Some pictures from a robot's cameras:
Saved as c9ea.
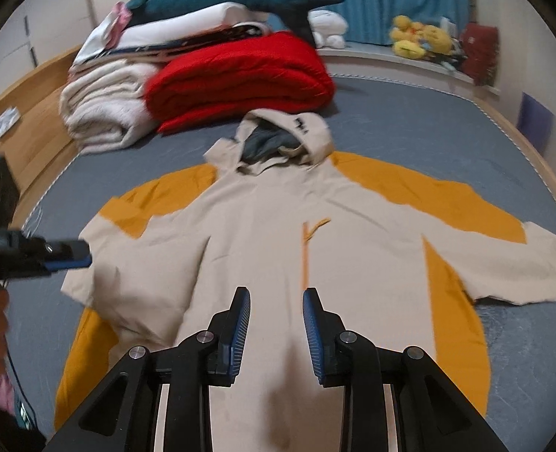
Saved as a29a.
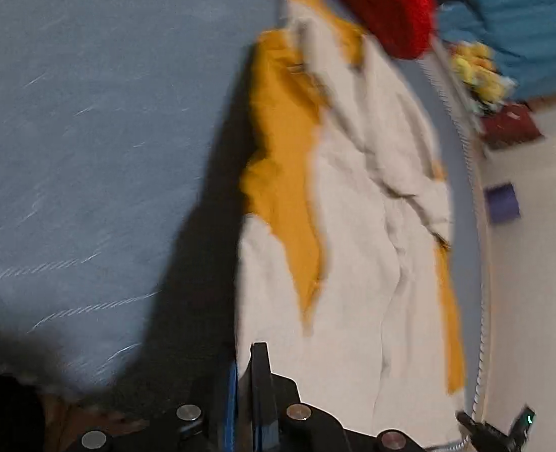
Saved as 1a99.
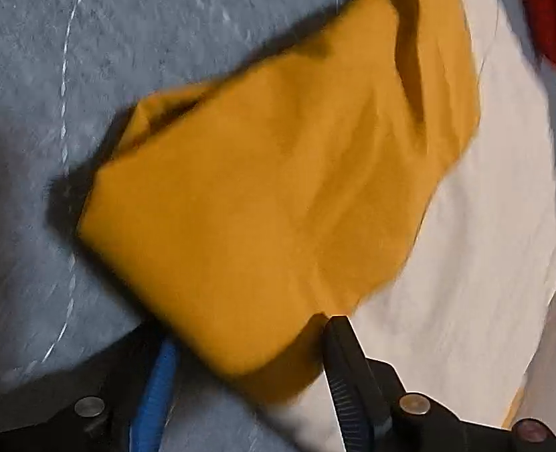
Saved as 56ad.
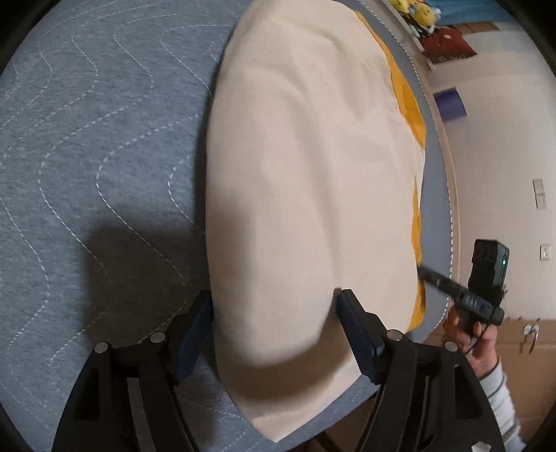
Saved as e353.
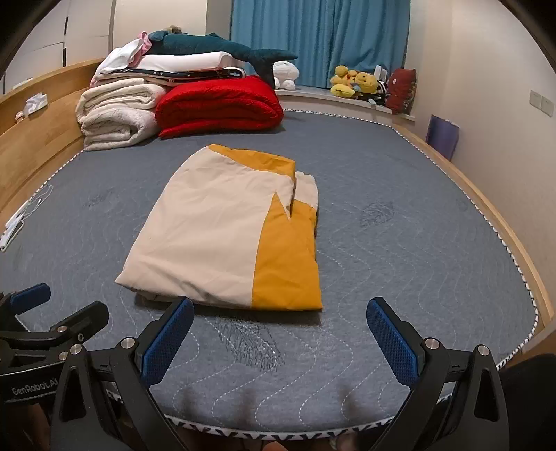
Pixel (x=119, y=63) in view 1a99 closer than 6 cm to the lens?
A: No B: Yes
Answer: A
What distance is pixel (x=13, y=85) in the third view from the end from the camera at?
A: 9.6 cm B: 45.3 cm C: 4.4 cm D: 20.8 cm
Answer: A
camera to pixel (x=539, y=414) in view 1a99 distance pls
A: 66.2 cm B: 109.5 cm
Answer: B
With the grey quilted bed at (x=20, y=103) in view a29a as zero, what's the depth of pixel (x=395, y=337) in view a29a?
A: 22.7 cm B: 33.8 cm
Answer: A
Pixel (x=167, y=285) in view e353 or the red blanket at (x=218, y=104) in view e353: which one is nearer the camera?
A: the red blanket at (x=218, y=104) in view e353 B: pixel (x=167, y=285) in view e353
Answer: B
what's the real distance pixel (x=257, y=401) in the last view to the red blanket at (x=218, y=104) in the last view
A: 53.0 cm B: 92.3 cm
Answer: B
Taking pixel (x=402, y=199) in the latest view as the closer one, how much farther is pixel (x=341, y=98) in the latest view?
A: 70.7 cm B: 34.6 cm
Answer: A
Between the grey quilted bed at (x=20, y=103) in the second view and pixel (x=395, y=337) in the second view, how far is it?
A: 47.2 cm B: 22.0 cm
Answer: A
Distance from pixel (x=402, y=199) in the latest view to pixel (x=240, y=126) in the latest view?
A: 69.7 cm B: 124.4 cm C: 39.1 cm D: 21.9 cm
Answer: A
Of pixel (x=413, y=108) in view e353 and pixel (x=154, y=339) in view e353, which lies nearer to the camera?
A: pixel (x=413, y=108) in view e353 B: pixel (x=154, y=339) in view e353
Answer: B
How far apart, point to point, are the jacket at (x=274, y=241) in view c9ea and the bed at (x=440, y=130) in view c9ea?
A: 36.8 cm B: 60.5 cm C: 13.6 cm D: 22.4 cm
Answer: B
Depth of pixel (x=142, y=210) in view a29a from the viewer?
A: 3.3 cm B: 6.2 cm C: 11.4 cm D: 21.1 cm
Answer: D
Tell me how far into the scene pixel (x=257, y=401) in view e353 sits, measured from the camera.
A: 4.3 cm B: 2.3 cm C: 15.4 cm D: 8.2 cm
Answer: C
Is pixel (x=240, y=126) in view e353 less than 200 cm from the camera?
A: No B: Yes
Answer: B
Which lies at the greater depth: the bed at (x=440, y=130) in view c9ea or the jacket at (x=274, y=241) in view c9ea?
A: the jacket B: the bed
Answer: B
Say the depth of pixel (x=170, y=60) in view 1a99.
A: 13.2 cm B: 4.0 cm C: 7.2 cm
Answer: A
